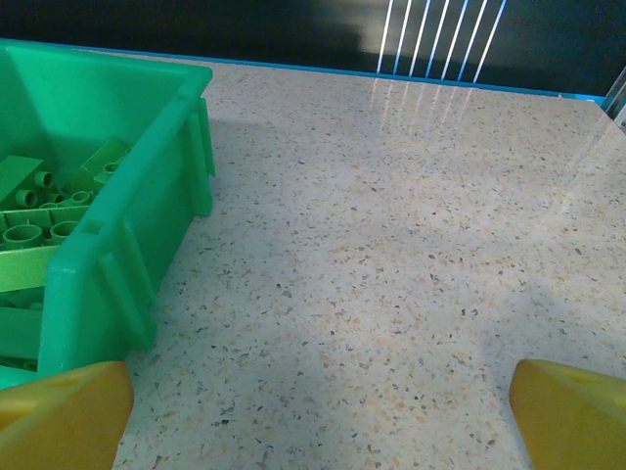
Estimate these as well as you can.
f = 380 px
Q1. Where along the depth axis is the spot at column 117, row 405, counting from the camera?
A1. 3.4 in

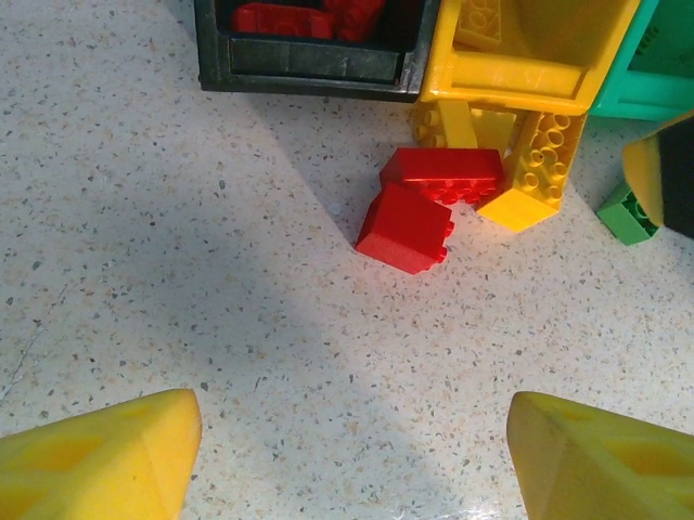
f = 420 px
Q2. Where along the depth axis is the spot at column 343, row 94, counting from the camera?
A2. 9.2 in

